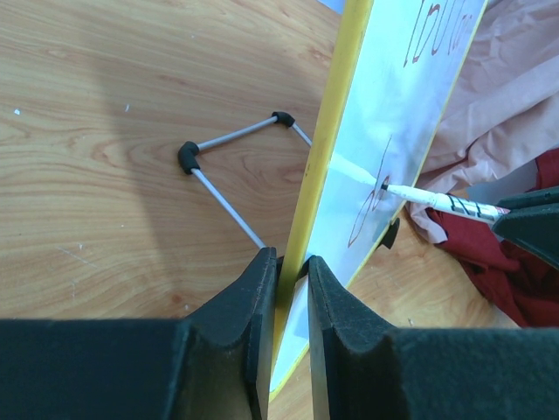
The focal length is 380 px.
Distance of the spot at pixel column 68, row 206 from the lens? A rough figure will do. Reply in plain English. Roughly 0.19 meters.
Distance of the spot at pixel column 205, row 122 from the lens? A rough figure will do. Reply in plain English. Roughly 0.29 meters.
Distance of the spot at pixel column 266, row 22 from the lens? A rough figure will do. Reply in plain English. Roughly 0.45 meters.
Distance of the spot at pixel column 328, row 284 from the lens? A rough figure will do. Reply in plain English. Roughly 0.11 meters.
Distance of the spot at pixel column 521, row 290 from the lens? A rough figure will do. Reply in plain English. Roughly 0.55 meters.
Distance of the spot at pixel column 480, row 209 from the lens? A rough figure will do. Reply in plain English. Roughly 0.21 meters.
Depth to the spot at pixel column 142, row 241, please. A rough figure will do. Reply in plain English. The camera is 0.21 meters from the spot at pixel column 142, row 241.
